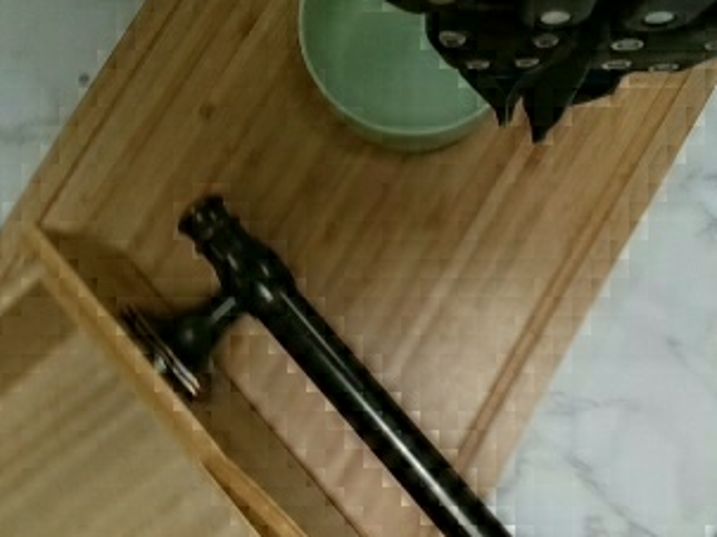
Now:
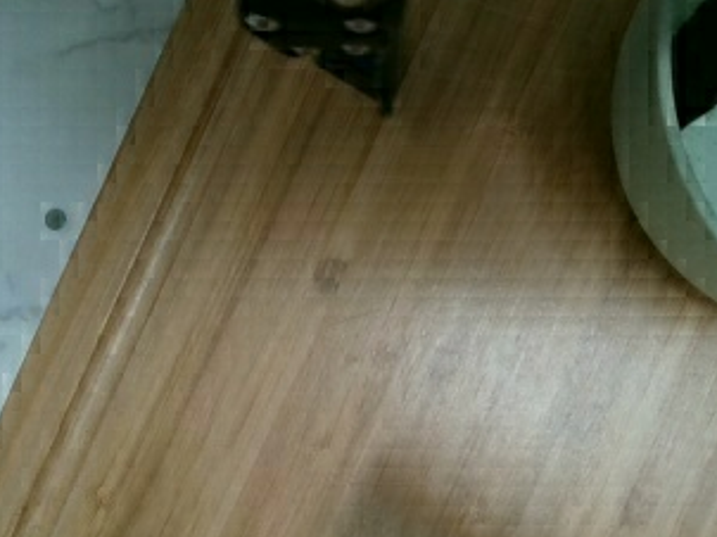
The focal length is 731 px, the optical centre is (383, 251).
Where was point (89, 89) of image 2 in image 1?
[108, 19]
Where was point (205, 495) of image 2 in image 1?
[135, 203]
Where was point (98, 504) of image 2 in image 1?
[85, 201]
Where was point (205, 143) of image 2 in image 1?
[157, 44]
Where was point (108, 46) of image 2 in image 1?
[119, 0]
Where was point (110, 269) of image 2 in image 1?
[105, 96]
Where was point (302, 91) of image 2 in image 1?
[205, 26]
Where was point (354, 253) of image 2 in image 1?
[219, 101]
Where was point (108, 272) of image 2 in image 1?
[104, 97]
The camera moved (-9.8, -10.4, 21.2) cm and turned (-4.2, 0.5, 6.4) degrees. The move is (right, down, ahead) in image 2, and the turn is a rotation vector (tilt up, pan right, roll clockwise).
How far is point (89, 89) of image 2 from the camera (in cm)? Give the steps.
Same point in image 1: (108, 19)
Lens distortion: small
Without the rotation = (108, 19) rotated by (4.2, -0.5, -6.4) degrees = (66, -9)
Shift in y = -9 − 89 = -98 px
Pixels from centre = -9 − 251 = -260 px
Depth = (focal length × move down − pixels from centre × move ahead) ÷ shift = (731 × (-10.4) − (-260) × 21.2) ÷ (-98) = (-7602.4 − (-5512)) ÷ (-98) = -2090.4 ÷ (-98) = 21.3 cm
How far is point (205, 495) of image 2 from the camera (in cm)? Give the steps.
Same point in image 1: (135, 203)
Lens distortion: small
Without the rotation = (135, 203) rotated by (4.2, -0.5, -6.4) degrees = (119, 177)
Shift in y = 177 − 495 = -318 px
Pixels from centre = 177 − 251 = -74 px
Depth = (focal length × move down − pixels from centre × move ahead) ÷ shift = (731 × (-10.4) − (-74) × 21.2) ÷ (-318) = (-7602.4 − (-1568.8)) ÷ (-318) = -6033.6 ÷ (-318) = 19.0 cm
